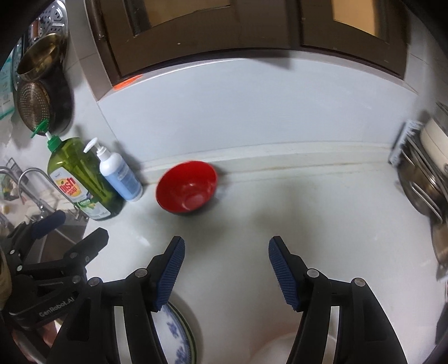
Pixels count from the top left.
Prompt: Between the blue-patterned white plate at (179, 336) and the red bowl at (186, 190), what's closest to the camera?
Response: blue-patterned white plate

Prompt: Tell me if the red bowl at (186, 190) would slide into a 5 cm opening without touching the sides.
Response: No.

